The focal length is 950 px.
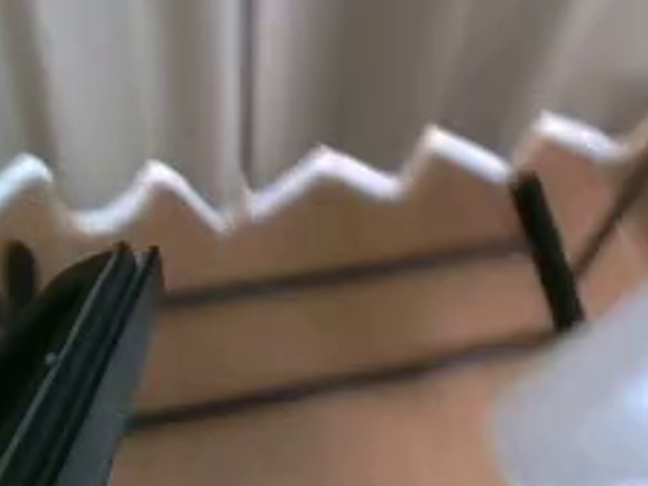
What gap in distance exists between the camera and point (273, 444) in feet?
4.214

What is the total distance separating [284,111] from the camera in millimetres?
1319

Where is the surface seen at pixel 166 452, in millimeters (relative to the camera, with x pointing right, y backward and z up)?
(-204, -1268, -278)

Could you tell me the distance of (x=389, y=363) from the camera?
135.2cm

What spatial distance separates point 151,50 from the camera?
1209mm

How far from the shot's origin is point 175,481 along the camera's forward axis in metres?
1.251

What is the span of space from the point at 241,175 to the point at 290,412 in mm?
345

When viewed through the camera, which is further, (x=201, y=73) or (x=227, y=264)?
(x=227, y=264)

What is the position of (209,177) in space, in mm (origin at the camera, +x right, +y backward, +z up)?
(-156, -1381, 90)

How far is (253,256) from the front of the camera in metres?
1.431

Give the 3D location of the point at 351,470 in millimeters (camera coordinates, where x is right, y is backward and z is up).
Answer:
(40, -1272, -308)

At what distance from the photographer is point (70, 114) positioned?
1215 mm

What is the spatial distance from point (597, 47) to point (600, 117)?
152mm

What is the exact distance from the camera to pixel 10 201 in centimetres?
142.6

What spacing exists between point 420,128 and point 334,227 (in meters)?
0.201

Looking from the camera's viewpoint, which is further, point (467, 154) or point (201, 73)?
point (467, 154)

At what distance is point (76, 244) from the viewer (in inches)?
55.13

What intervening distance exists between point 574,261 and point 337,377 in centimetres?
41.9

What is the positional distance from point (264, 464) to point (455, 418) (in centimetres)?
27.4

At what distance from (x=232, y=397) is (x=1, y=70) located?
503mm
